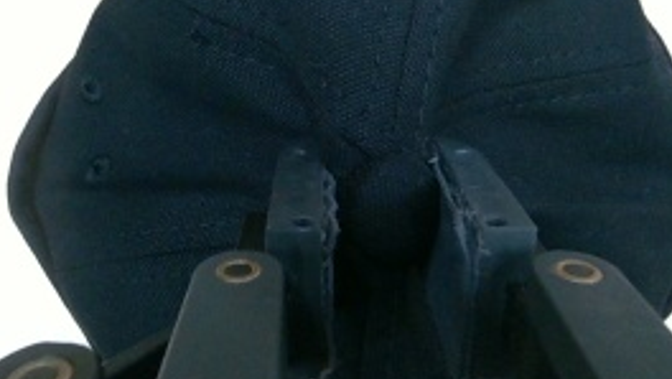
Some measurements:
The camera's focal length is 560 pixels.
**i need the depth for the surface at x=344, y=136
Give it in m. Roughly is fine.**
0.09 meters from the camera.

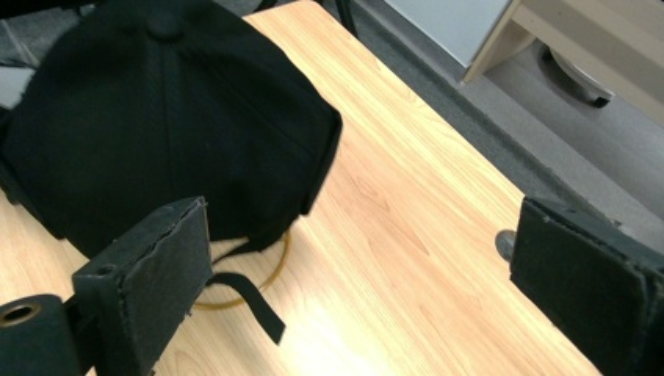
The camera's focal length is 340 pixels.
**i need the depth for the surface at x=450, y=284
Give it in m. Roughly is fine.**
0.40 meters from the camera.

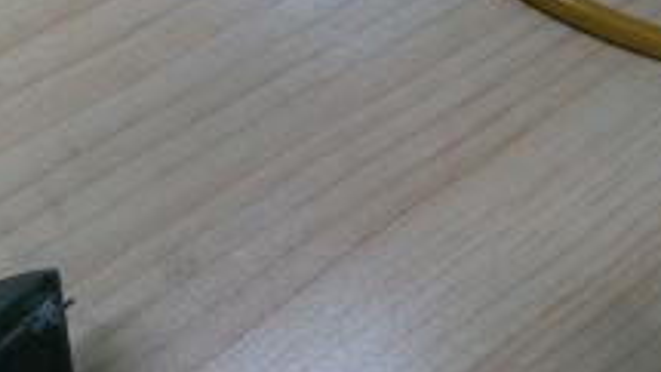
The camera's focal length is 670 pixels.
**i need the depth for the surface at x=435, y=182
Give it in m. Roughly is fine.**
0.12 meters from the camera.

